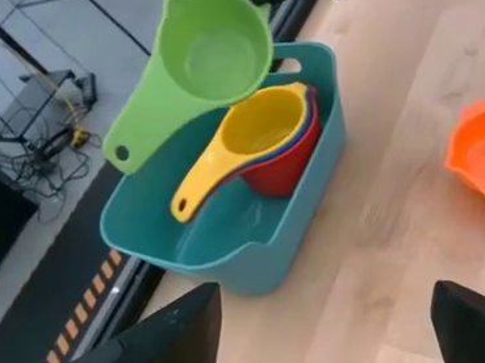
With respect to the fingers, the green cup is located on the left.
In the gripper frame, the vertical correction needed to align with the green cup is 6 centimetres up.
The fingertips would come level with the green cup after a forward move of 21 centimetres.
